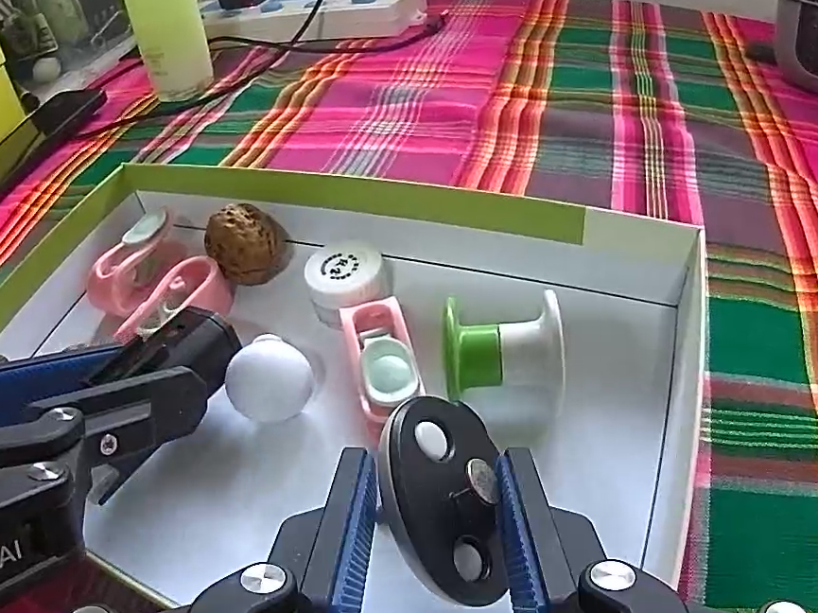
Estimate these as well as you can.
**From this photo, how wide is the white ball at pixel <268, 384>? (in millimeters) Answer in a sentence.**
A grasp on the white ball at pixel <268, 384> requires a jaw opening of about 25 mm.

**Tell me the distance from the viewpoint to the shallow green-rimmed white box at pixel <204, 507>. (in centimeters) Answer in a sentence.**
The range from the camera to the shallow green-rimmed white box at pixel <204, 507> is 15.6 cm.

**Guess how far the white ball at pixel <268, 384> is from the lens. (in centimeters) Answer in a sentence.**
In this image, the depth of the white ball at pixel <268, 384> is roughly 16.2 cm.

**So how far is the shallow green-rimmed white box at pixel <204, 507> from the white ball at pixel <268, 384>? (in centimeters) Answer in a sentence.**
The estimated distance from the white ball at pixel <268, 384> to the shallow green-rimmed white box at pixel <204, 507> is 4.2 cm.

